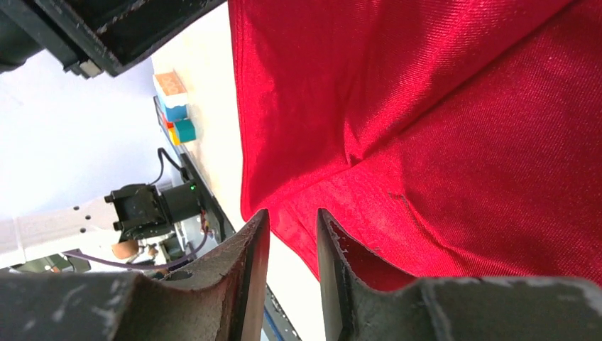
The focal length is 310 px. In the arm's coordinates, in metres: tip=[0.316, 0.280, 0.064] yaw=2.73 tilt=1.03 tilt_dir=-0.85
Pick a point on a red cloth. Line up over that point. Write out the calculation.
Red cloth: at (421, 102)
Where the gripper would land: (364, 187)
Gap right in the image ~ 0.029 m
Gap up in the image ~ 0.056 m
Image right, in the arm's axes = (cos(yaw), sin(yaw)) = (cos(2.73), sin(2.73)) = (-0.916, 0.400)
Image up, in the arm's axes = (-sin(yaw), cos(yaw)) = (-0.400, -0.916)
Move = gap right * image right + gap up * image up = 0.029 * (-0.916, 0.400) + 0.056 * (-0.400, -0.916) = (-0.049, -0.040) m
New position = tip + move = (0.316, 0.280) + (-0.049, -0.040) = (0.267, 0.240) m
Distance to move = sqrt((-0.049)**2 + (-0.040)**2) = 0.063 m
Lined up before the move (within 0.02 m)? 0.063 >= 0.02, so no
